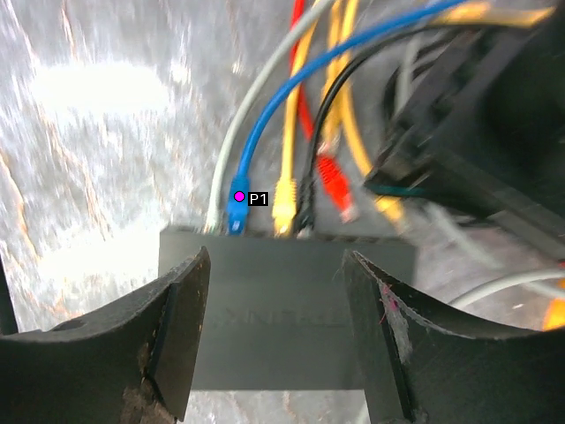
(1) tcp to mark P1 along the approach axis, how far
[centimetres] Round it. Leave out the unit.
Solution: 6
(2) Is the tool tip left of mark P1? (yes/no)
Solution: no
